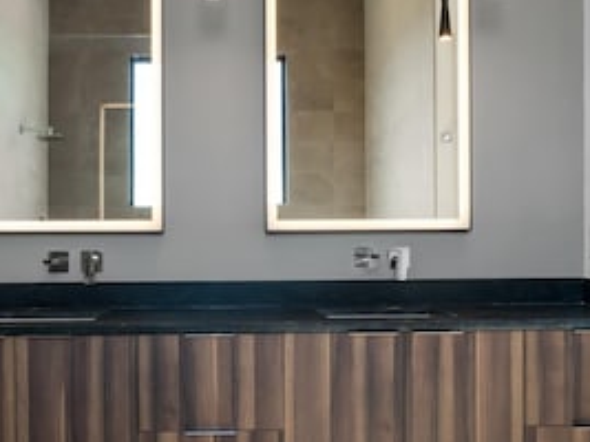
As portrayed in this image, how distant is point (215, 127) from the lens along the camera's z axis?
93.1 inches

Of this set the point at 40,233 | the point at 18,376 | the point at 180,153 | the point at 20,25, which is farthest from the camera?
the point at 180,153

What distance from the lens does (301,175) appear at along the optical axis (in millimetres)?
2364

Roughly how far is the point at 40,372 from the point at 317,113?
3.94ft

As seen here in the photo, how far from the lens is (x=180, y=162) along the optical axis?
92.1 inches

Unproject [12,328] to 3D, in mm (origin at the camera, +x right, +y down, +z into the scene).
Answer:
(-763, 289, 1768)

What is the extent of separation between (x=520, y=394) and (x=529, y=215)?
2.52 ft

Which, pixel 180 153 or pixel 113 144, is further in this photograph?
pixel 180 153

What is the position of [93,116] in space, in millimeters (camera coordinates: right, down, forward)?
(-524, -270, 1748)

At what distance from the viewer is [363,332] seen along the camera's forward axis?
1967mm

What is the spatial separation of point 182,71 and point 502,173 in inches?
46.4

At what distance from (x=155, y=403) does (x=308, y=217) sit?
0.86 meters

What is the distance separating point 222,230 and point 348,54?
2.33 ft

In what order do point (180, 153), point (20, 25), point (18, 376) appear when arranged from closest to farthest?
point (20, 25), point (18, 376), point (180, 153)

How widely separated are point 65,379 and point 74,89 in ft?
2.62

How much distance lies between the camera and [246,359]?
1.90m

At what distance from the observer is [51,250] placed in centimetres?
158

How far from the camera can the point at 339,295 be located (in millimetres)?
2424

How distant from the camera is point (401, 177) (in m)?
2.41

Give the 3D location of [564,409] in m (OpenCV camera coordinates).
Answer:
(0.75, 0.54, 2.03)

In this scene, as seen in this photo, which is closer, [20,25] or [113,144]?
[20,25]

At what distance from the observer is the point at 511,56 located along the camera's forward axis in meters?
2.56

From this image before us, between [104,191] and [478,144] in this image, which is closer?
[104,191]
